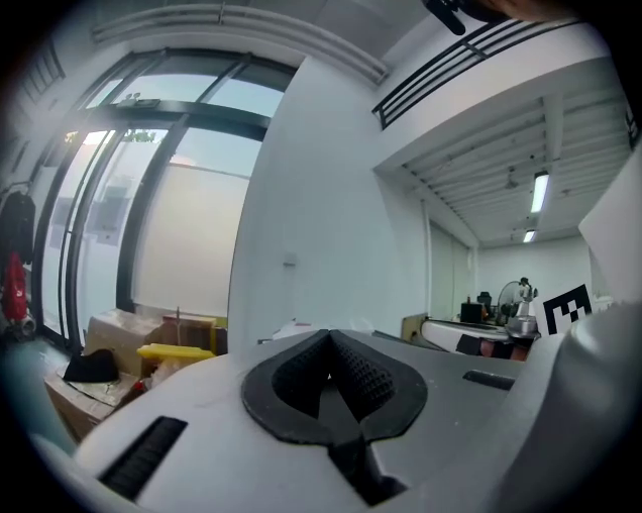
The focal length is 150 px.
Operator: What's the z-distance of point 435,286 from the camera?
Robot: 233.2 centimeters
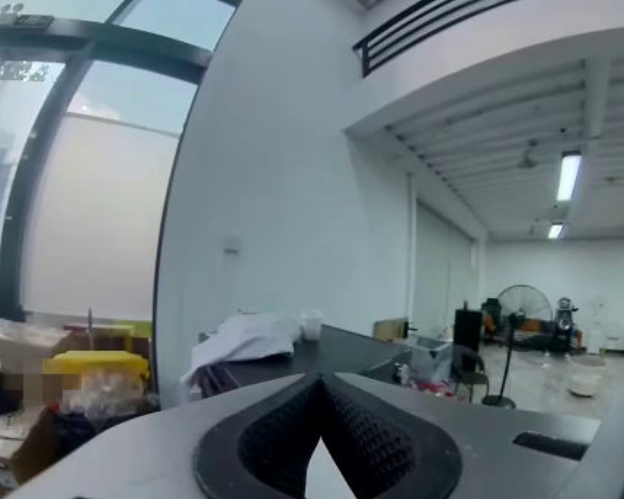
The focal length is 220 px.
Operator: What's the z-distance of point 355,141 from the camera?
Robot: 190.4 centimeters
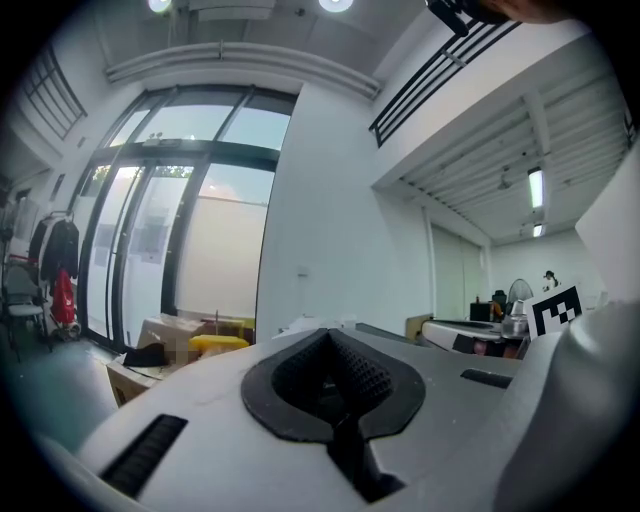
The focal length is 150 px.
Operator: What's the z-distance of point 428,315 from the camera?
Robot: 181.7 centimeters
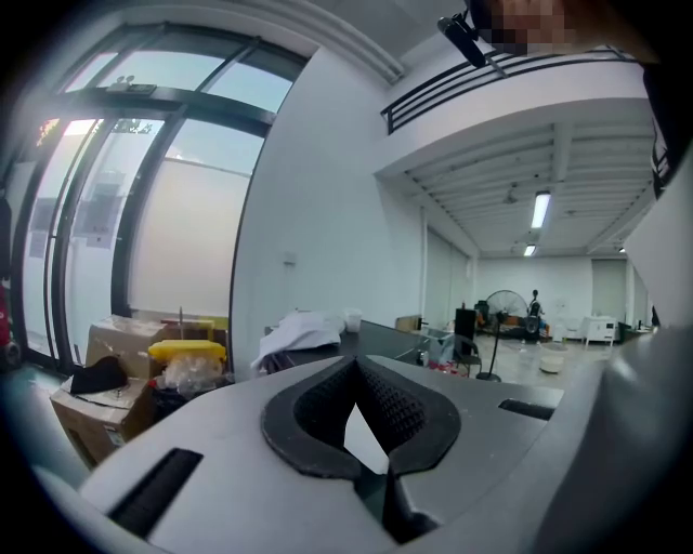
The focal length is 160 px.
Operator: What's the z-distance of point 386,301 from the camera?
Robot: 183.2 centimeters
